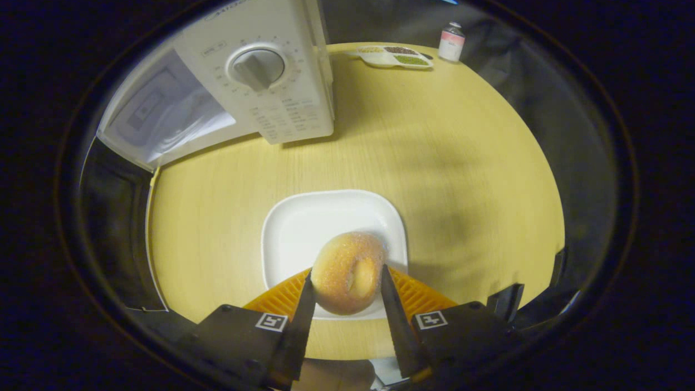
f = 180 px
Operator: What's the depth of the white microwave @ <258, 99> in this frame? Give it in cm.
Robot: The white microwave @ <258, 99> sits about 12.4cm away.
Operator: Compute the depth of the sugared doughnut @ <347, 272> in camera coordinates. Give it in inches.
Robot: That's 4.6in.
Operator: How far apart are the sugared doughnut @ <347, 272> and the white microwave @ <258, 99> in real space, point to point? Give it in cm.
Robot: 18.1cm
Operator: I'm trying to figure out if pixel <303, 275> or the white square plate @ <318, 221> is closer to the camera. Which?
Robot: Looks like pixel <303, 275>.
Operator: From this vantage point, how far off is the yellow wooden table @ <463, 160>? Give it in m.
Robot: Somewhere near 0.189m.
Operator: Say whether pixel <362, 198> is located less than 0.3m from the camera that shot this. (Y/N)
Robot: Y
